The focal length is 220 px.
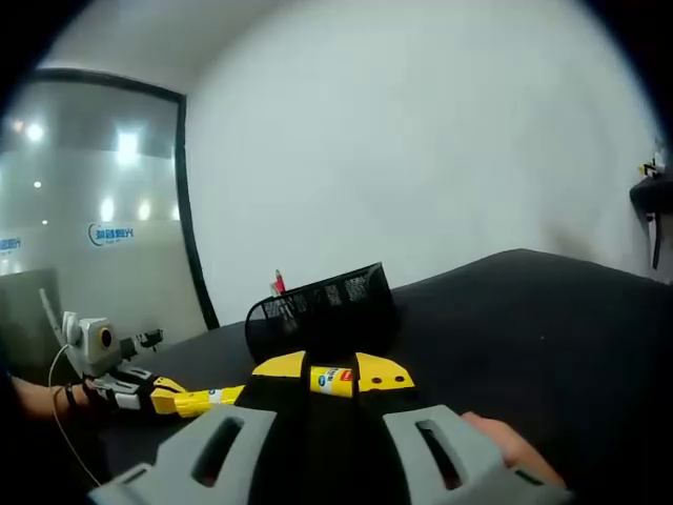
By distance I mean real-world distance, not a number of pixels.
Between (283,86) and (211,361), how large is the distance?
96.7 cm

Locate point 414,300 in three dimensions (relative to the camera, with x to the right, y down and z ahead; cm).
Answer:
(16.6, 9.9, 42.7)

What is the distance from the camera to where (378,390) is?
76 mm

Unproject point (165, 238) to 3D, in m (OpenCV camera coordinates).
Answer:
(-0.818, -0.065, 0.863)

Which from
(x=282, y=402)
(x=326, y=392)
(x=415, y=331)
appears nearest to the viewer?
(x=282, y=402)

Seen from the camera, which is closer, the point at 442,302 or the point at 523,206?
the point at 442,302

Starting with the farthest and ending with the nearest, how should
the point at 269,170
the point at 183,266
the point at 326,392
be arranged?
the point at 183,266
the point at 269,170
the point at 326,392

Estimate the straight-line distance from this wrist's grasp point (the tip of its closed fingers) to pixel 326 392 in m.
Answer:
0.097

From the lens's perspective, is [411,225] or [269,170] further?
[269,170]

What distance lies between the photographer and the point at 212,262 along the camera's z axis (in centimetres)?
93.1

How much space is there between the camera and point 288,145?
0.718m

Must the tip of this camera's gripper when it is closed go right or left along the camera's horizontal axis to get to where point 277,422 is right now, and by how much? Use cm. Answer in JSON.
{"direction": "left", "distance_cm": 2.9}

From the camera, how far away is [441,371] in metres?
0.162

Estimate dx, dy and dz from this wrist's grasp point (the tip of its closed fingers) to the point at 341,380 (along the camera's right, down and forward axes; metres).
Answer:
(-0.004, 0.058, 0.046)

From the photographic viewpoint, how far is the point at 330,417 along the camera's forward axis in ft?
0.498

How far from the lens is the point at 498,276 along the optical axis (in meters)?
0.330

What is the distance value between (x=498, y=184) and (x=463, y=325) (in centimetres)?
46.8

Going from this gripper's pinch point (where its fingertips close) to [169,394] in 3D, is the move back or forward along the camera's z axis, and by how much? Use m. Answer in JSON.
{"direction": "forward", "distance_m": 0.032}

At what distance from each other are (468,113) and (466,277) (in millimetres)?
478

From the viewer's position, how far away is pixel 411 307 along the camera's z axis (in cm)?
38.4

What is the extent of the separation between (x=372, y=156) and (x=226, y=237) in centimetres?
66.8

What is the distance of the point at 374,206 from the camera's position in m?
0.626

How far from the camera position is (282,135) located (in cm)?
72.6

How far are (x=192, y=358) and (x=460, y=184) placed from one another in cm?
85.2

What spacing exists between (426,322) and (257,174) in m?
0.763

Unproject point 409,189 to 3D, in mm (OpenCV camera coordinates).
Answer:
(213, -173, 582)
